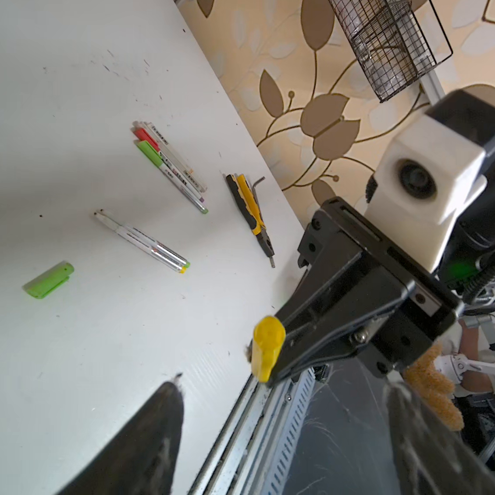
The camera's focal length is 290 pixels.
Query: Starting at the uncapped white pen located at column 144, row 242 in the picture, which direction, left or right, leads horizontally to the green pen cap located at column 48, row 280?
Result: Left
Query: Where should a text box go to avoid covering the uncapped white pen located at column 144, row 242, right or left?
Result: Right
